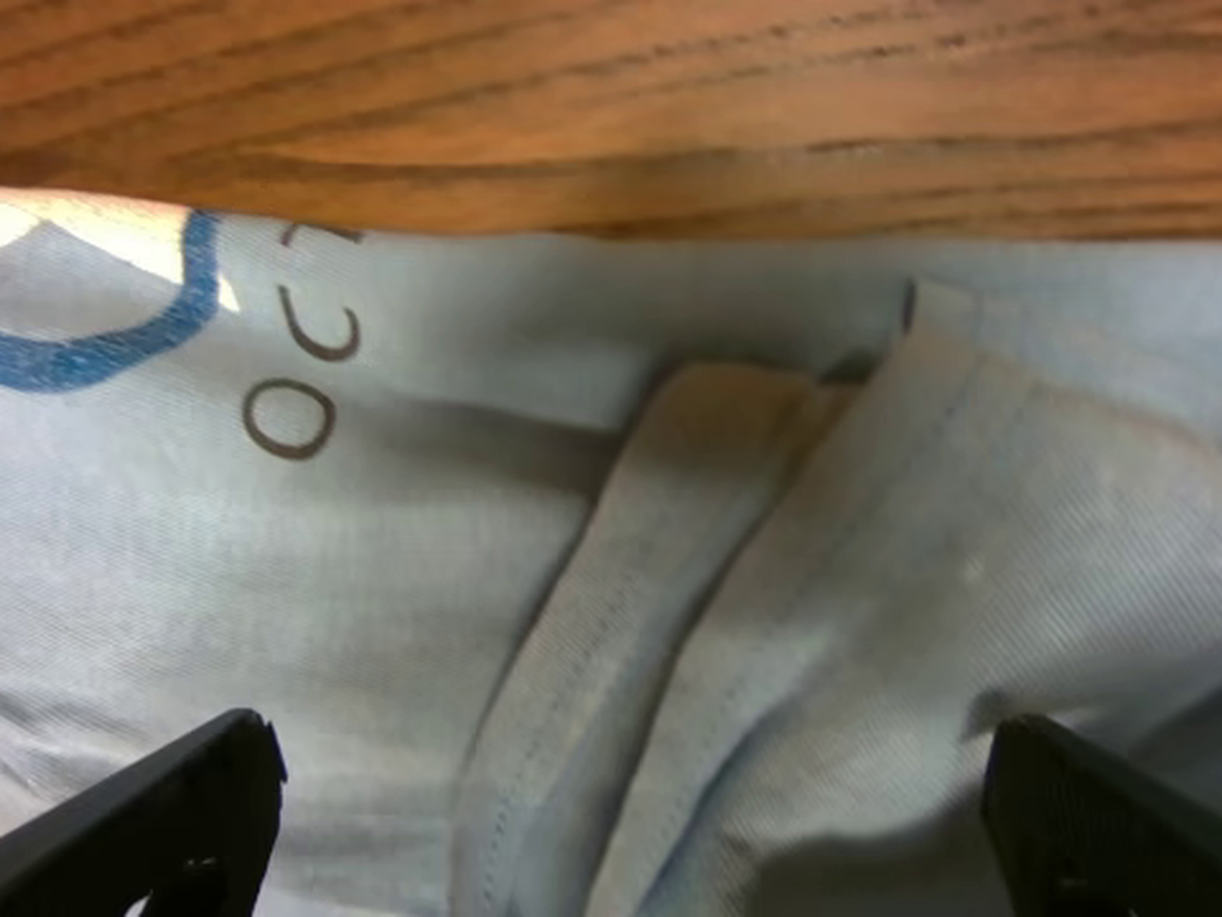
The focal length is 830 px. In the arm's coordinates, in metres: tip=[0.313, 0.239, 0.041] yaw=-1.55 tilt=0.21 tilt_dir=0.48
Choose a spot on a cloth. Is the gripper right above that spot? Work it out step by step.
Cloth: pixel (635, 531)
Where the gripper would land: (653, 625)
Error right in the image ≈ -0.004 m
Error up in the image ≈ 0.014 m
Image right, in the arm's axes = (cos(yaw), sin(yaw)) = (cos(-1.55), sin(-1.55)) = (0.021, -1.000)
Image up, in the arm's axes = (-sin(yaw), cos(yaw)) = (1.000, 0.021)
Move = error right · image right + error up · image up = -0.004 · (0.021, -1.000) + 0.014 · (1.000, 0.021) = (0.014, 0.004) m
New position = tip + move = (0.313, 0.239) + (0.014, 0.004) = (0.327, 0.243) m
Distance to move = √(0.014² + 0.004²) = 0.015 m
Lined up (within 0.02 m)? 0.015 < 0.02, so yes
